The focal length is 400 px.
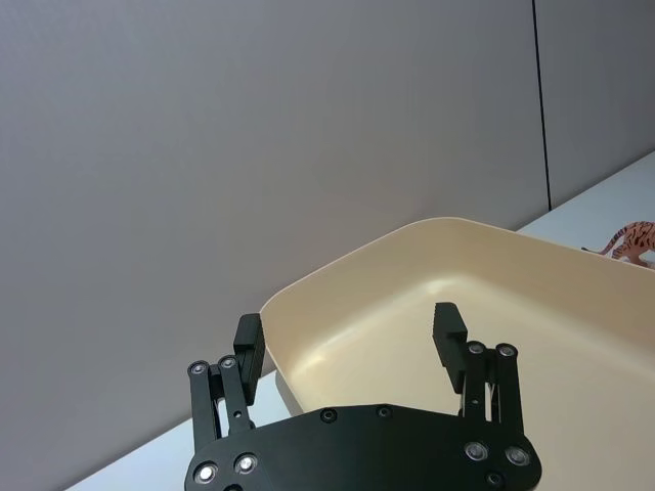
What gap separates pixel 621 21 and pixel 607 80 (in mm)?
73

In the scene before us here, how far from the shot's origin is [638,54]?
0.563m

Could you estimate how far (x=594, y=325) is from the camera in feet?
1.075

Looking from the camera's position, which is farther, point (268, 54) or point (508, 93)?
point (508, 93)

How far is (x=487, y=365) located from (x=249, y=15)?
0.318 meters

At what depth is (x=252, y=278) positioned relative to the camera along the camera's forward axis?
389 millimetres

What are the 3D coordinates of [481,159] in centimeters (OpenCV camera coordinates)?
(18.2, -9.7, 48.2)

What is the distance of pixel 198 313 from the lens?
0.373 m

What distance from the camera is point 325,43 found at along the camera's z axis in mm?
364

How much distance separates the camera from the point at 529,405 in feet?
0.982

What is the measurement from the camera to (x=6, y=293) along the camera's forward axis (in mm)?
300

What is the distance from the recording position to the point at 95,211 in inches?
12.36

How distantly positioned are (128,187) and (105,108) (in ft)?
0.199

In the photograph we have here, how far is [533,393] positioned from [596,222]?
0.294m

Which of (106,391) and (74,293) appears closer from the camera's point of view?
(74,293)

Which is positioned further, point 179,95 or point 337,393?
point 337,393

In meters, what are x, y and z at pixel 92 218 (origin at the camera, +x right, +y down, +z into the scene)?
(-0.186, -0.017, 0.314)

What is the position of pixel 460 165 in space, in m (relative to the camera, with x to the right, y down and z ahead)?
(0.153, -0.087, 0.470)

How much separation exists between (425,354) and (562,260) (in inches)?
5.71

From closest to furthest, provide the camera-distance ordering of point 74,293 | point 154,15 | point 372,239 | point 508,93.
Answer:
point 154,15 < point 74,293 < point 372,239 < point 508,93

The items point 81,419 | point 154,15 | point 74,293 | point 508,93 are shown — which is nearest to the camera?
point 154,15

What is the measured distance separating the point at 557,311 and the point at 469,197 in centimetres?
17.9

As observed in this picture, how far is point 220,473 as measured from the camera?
0.110m
